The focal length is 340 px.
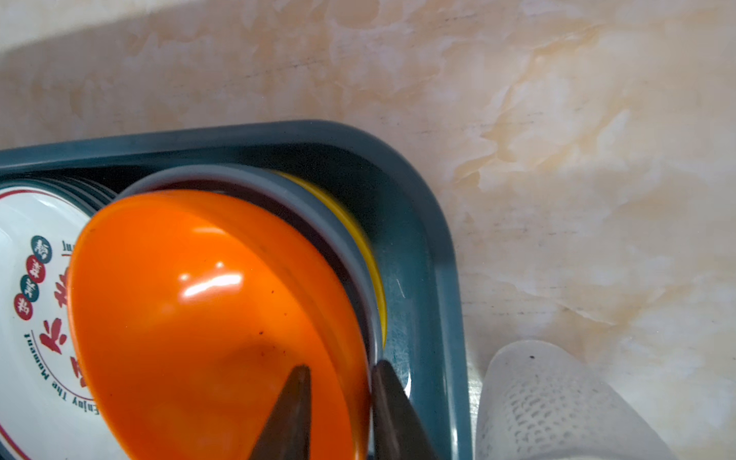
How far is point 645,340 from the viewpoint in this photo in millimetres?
186

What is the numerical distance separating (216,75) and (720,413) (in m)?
0.30

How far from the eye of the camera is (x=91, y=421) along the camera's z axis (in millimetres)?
237

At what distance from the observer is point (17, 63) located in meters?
0.22

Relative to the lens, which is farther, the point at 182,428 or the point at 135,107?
the point at 135,107

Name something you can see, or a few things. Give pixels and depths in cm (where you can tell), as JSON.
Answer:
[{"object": "blue bowl", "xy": [287, 190]}, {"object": "orange bowl", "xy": [191, 318], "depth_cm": 12.7}, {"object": "frosted cup", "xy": [553, 424], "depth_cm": 13.2}]

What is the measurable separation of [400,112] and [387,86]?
0.01 m

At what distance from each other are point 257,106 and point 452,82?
0.361 ft

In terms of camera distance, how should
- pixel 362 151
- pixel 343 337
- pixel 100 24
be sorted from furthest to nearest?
pixel 100 24 → pixel 362 151 → pixel 343 337

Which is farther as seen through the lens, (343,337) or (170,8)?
(170,8)

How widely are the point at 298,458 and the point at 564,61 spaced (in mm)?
179

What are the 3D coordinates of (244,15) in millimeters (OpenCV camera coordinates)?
(-72, -116, 181)

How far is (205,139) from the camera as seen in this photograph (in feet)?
0.41

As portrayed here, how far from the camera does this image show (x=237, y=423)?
0.13m

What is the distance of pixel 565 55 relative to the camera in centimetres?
16.0

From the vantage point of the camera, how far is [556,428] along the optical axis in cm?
13.0

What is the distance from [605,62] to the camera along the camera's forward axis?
158 mm

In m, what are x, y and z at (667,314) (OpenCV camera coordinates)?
(0.140, 0.035, 0.181)
